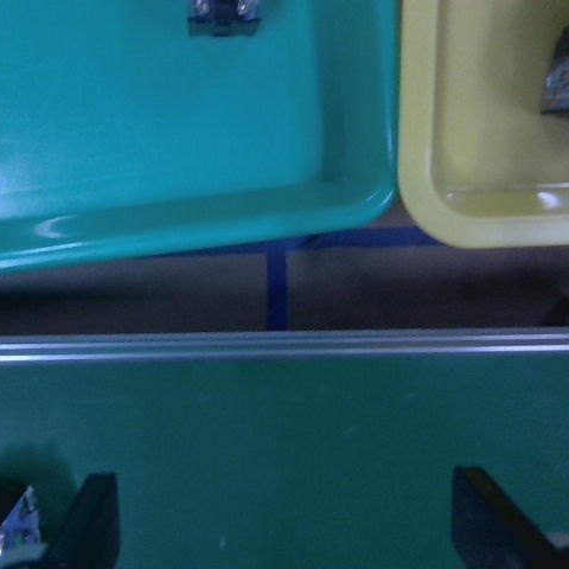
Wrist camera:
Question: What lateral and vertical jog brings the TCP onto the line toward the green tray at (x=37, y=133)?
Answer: Jog 106mm left and 116mm up.

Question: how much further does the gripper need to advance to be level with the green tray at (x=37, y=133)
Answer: Approx. 107mm.

